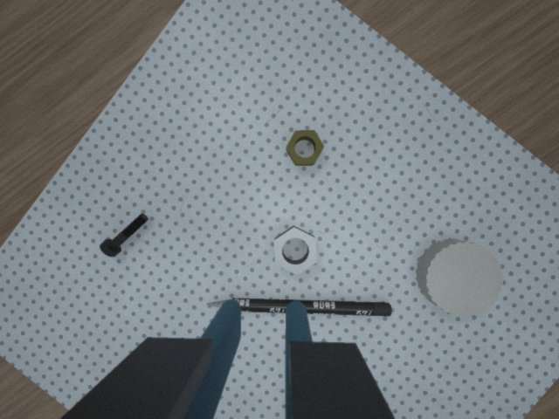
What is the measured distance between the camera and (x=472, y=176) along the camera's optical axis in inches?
8.95

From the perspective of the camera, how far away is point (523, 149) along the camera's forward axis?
8.88 inches

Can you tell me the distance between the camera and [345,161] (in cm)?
23.0

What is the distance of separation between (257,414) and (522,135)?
1.035 ft

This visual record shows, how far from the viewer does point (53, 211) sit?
23.8cm

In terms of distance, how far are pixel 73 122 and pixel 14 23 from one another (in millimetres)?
96

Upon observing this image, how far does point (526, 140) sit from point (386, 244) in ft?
0.455

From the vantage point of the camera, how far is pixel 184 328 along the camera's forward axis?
0.238m

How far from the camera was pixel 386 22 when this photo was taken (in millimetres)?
227

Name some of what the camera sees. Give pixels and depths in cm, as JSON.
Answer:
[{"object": "nut", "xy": [299, 263], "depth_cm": 22.0}, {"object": "cap", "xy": [459, 277], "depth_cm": 21.3}, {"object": "pen", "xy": [313, 306], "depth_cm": 22.4}, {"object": "bolt", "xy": [115, 244], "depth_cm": 22.6}]

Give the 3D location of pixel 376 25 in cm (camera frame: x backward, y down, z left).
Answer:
(-22.7, -14.8, -7.8)

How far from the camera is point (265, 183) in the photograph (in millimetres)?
232

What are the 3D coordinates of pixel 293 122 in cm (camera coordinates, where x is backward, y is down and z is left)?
(-23.0, -7.1, -1.2)

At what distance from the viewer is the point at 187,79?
232mm

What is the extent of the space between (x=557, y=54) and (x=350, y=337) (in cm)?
28.0
